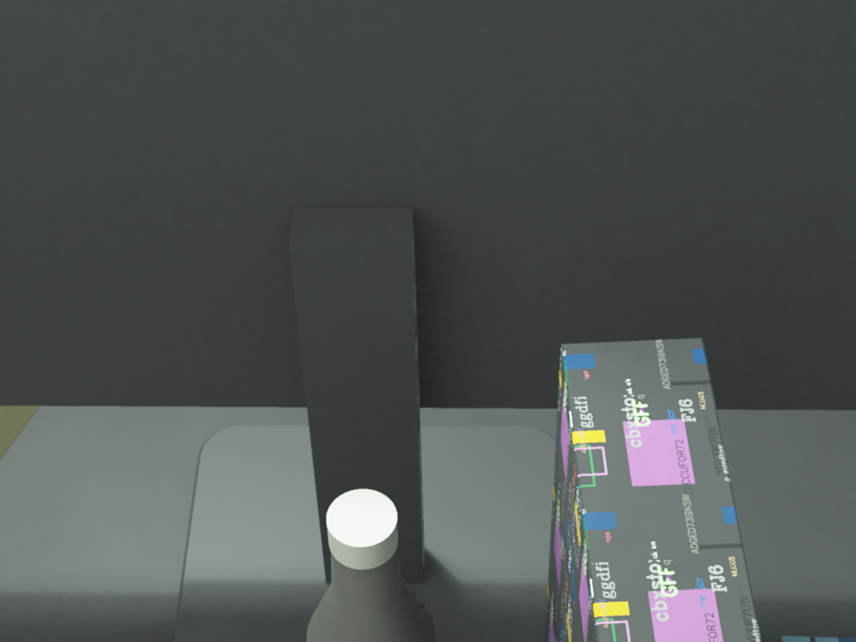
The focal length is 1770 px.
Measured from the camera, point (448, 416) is 108.9 cm away.
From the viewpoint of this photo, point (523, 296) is 85.7 cm away.
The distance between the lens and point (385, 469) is 91.8 cm.
